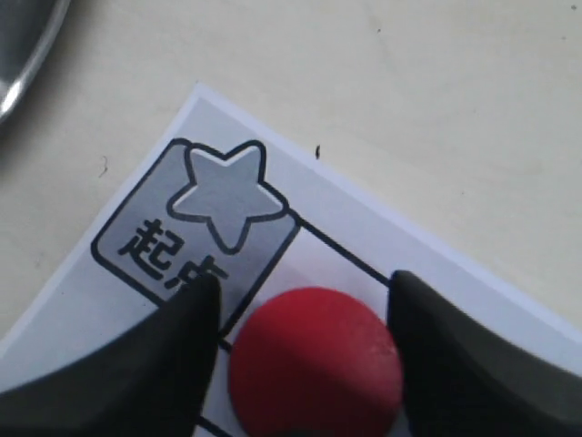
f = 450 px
What's the 3D distance the point at <577, 225> to the point at <137, 417> (inches)?
Answer: I'd say 5.6 in.
Depth of the point at <577, 225> from the viewer (inches)?
Answer: 5.7 in, roughly.
Say the depth of the point at <27, 346>. [inches]
Answer: Roughly 5.6 in.
What depth does the camera see the point at <380, 208> at (inches)?
Answer: Approximately 5.8 in.
Determine whether the point at <309, 218> or the point at <137, 417> is closer to the camera.
Answer: That would be the point at <137, 417>.
How much distance separates the camera from the point at <273, 238> (inches)?
Answer: Its depth is about 5.8 in.
